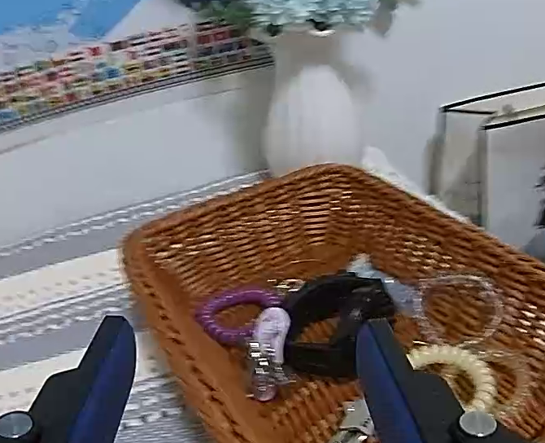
(1) Work out how far the spot at (461,44) is from the camera's viewpoint. A rough figure will do.
Solution: 0.57m
(2) Camera-to-spot at (458,43) range? A rough figure will do.
Solution: 0.56m
(3) Which of the spot at (146,168) and the spot at (520,418) is the camera farther from?
Solution: The spot at (146,168)
(4) What is the distance between the camera and the spot at (505,11)? A rough figure will do.
Solution: 0.57m
(5) Depth to the spot at (411,19), please. A rough figure will do.
Solution: 0.53m
(6) Depth to the spot at (102,236), please. A rough figure will do.
Solution: 0.47m
(7) Distance between the spot at (520,418) and the spot at (461,44) please
A rough figure will do.
Solution: 0.48m
